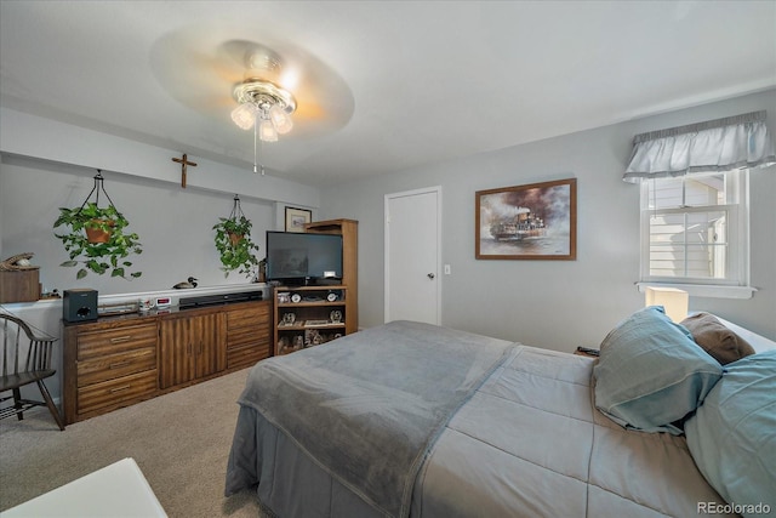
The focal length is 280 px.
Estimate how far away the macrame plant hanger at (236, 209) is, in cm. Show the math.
Opposite edges: (238, 194), (234, 219)
True size ≈ 33.4 cm
Apparent size = sqrt((238 - 234)^2 + (219 - 194)^2) = 25 px
Depth = focal length * true size / apparent size = 280 * 33.4 / 25 = 374.1 cm
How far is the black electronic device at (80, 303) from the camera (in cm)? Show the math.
Opposite edges: (62, 305), (98, 305)
True size ≈ 28.0 cm
Apparent size = 98 - 62 = 36 px
Depth = focal length * true size / apparent size = 280 * 28.0 / 36 = 217.8 cm
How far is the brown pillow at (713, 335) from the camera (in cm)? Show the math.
Opposite edges: (689, 316), (741, 358)
True size ≈ 24.9 cm
Apparent size = sqrt((741 - 689)^2 + (358 - 316)^2) = 67 px
Depth = focal length * true size / apparent size = 280 * 24.9 / 67 = 104.1 cm
